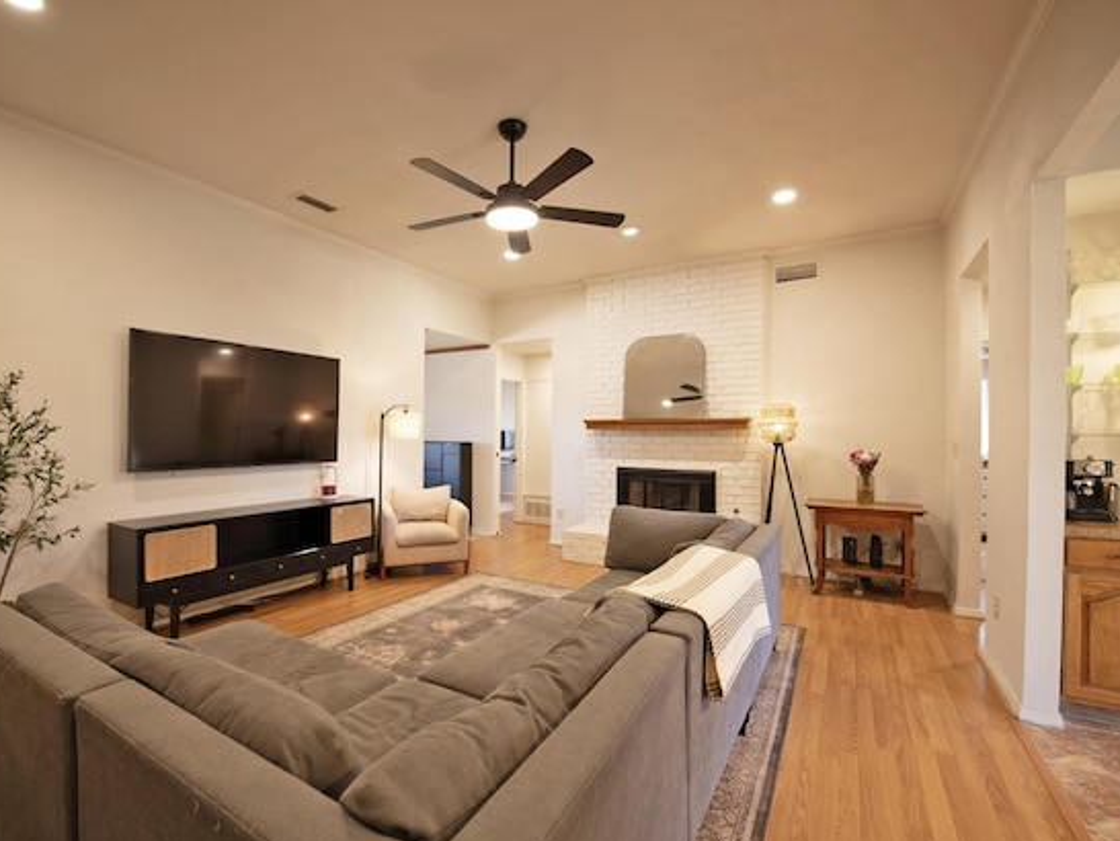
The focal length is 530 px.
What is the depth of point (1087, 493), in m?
2.561
